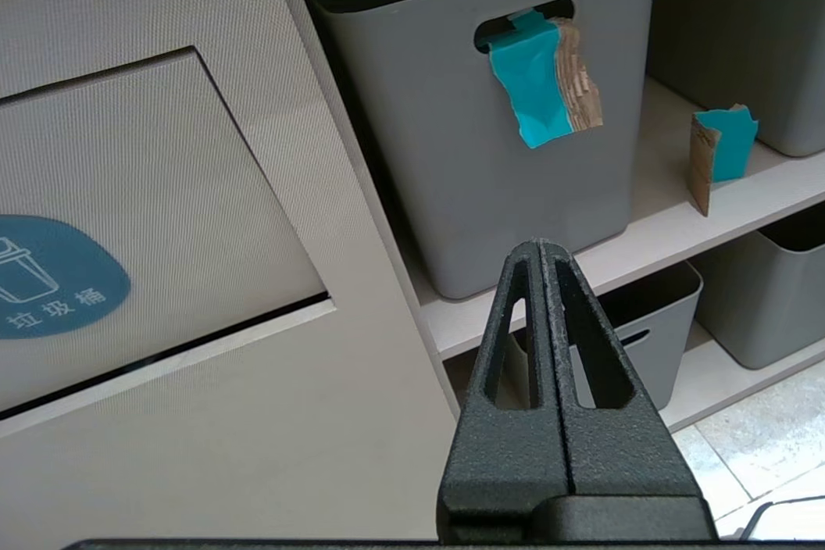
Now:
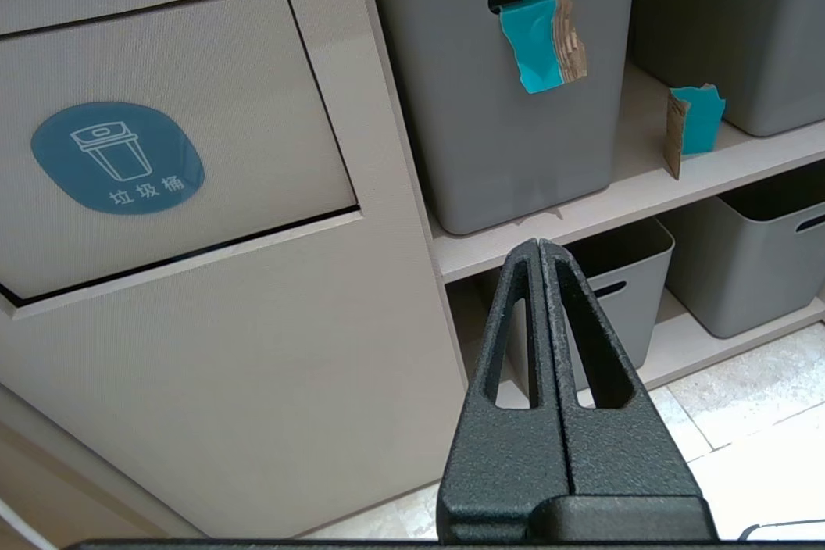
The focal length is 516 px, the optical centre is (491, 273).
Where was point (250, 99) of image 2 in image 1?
[174, 192]
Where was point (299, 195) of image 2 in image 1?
[255, 289]
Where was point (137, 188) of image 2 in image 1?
[44, 308]
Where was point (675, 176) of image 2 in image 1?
[703, 213]
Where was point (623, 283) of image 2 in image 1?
[647, 331]
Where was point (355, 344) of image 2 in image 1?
[342, 436]
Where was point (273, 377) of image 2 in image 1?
[248, 481]
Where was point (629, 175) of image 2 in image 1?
[648, 211]
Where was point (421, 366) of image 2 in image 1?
[421, 446]
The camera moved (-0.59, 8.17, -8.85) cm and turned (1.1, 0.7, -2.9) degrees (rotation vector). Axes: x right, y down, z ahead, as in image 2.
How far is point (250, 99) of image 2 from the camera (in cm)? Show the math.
Match in image 1: (174, 192)
Lens distortion: small
Corrected for the turn = (174, 192) rotated by (-1.1, -0.7, 2.9) degrees = (171, 185)
Disparity in y = 185 − 99 = 86 px
Pixels from centre = 185 − 273 = -88 px
Depth = (focal length × move down − pixels from centre × move ahead) / disparity = (516 × 8.17 − (-88) × (-8.85)) / 86 = (4215.72 − 778.8) / 86 = 3436.92 / 86 = 40.0 cm
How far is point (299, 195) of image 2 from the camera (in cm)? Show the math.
Match in image 1: (255, 289)
Lens distortion: small
Corrected for the turn = (255, 289) rotated by (-1.1, -0.7, 2.9) degrees = (246, 287)
Disparity in y = 287 − 195 = 92 px
Pixels from centre = 287 − 273 = 14 px
Depth = (focal length × move down − pixels from centre × move ahead) / disparity = (516 × 8.17 − 14 × (-8.85)) / 92 = (4215.72 − (-123.9)) / 92 = 4339.62 / 92 = 47.2 cm
